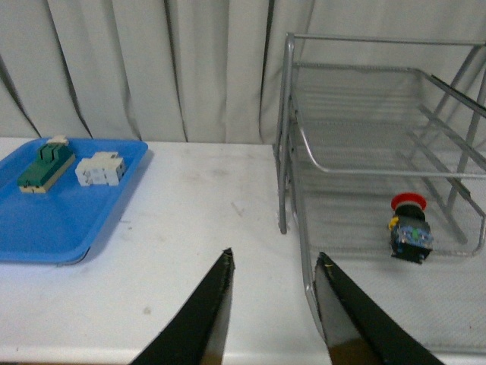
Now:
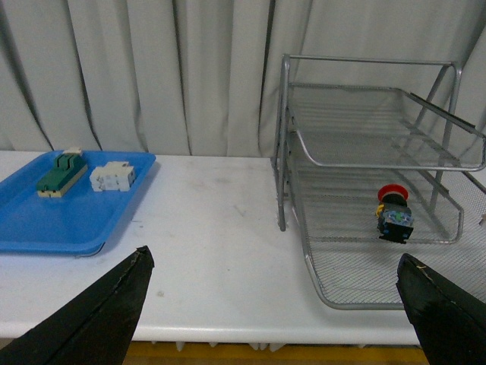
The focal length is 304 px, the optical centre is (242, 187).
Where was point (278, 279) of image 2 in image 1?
[276, 293]
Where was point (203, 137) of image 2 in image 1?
[199, 123]
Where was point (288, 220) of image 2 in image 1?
[289, 220]
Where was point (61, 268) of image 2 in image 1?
[42, 278]
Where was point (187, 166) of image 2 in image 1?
[183, 155]
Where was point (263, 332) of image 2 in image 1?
[258, 359]
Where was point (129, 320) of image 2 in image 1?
on the gripper
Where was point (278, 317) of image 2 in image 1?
[275, 340]
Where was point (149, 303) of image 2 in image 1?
[135, 322]
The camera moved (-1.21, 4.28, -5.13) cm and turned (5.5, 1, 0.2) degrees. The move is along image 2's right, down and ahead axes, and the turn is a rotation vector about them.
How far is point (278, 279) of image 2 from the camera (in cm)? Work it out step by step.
Match in image 1: (276, 293)
Lens distortion: small
With the camera's turn undone = (276, 293) rotated by (-5.5, -1, -0.2) degrees = (272, 327)
Disparity in y = 327 - 279 = 48 px
Pixels from centre = 327 - 187 = 140 px
Depth = (focal length * move down - pixels from centre * move ahead) / disparity = (304 * 4.28 - 140 * (-5.13)) / 48 = (1301.12 - (-718.2)) / 48 = 2019.32 / 48 = 42.1 cm
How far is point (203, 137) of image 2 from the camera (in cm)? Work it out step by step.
Match in image 1: (199, 123)
Lens distortion: small
With the camera's turn undone = (199, 123) rotated by (-5.5, -1, -0.2) degrees = (194, 153)
Disparity in y = 153 - 137 = 16 px
Pixels from centre = 153 - 187 = -34 px
Depth = (focal length * move down - pixels from centre * move ahead) / disparity = (304 * 4.28 - (-34) * (-5.13)) / 16 = (1301.12 - 174.42) / 16 = 1126.7 / 16 = 70.4 cm
